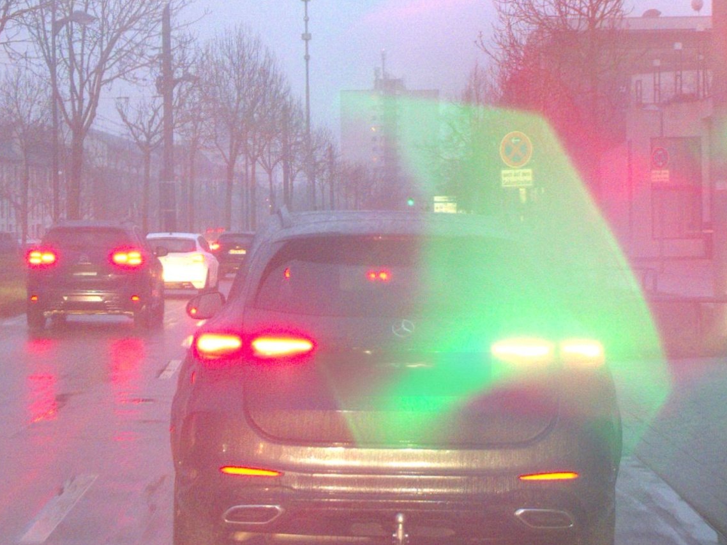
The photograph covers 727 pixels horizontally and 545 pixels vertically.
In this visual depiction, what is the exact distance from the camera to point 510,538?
8.23 meters

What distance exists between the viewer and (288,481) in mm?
8197

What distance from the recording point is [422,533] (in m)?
8.17

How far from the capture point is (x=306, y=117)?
27.1 ft

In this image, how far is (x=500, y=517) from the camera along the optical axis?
819cm

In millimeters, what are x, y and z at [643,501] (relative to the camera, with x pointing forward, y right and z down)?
(8260, 1059, 861)

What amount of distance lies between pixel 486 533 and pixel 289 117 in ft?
5.64

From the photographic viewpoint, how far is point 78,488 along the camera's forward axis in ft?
26.9

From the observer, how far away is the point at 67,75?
51483 millimetres

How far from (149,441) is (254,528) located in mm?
513

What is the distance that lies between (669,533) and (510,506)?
0.60m

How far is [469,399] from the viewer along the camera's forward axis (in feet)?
27.0

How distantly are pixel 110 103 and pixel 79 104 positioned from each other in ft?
2.41

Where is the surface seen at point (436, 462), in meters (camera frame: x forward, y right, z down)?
(8.21, 0.28, 0.71)

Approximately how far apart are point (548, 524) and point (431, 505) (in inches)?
17.7

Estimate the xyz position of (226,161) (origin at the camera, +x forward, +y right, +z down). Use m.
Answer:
(8.24, -0.52, -0.41)

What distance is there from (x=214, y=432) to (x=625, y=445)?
155 centimetres

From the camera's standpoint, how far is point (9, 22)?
4165 cm
